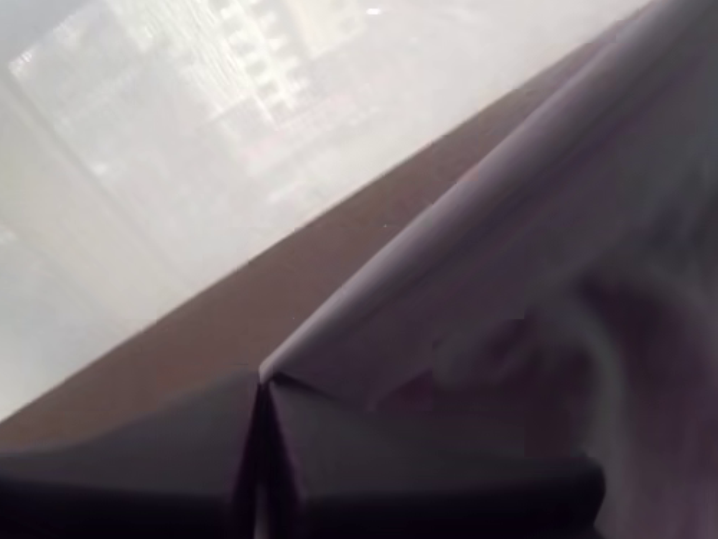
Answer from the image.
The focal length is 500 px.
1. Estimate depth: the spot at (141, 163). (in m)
I'd estimate 0.370m.
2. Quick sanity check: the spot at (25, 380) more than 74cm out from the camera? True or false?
false
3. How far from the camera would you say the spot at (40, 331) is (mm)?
Roughly 412mm.
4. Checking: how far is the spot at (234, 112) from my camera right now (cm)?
38.3cm from the camera.
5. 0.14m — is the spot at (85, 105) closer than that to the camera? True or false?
false
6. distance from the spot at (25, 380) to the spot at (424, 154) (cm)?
Best guess: 46.0cm.
